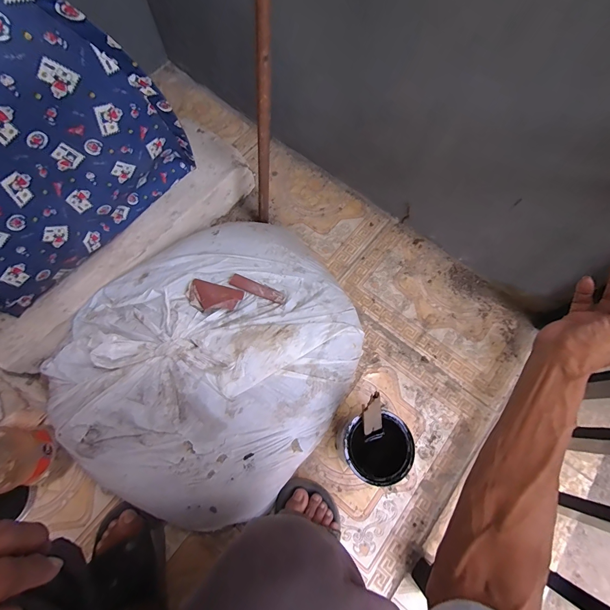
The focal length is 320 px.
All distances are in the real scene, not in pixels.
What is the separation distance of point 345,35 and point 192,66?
1.827 feet

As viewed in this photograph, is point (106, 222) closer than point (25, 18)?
No

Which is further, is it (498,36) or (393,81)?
(393,81)

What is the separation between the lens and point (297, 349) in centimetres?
52.4

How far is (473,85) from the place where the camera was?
451 millimetres

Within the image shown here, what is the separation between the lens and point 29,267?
489mm

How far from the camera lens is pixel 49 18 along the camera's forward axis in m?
0.329

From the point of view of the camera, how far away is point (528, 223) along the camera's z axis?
0.547 meters

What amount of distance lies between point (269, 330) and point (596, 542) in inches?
34.40

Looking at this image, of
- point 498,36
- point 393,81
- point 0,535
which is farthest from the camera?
point 393,81

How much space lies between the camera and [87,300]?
580 mm

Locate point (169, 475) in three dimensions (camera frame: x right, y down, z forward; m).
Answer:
(-0.204, 0.257, 0.481)

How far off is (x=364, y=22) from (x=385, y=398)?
0.630m

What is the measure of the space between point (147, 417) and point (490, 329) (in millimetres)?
665

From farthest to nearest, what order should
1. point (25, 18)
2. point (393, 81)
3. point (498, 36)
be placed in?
1. point (393, 81)
2. point (498, 36)
3. point (25, 18)

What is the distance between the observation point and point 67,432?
0.510m

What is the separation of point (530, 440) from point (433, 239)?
1.611 feet

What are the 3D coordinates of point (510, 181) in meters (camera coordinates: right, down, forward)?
(0.315, -0.188, 0.489)

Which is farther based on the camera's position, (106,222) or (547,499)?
(106,222)

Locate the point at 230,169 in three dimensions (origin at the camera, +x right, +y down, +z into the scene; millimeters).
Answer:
(-158, -289, 679)

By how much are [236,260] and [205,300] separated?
94 millimetres

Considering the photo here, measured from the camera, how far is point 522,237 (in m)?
0.577

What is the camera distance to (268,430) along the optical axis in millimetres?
505
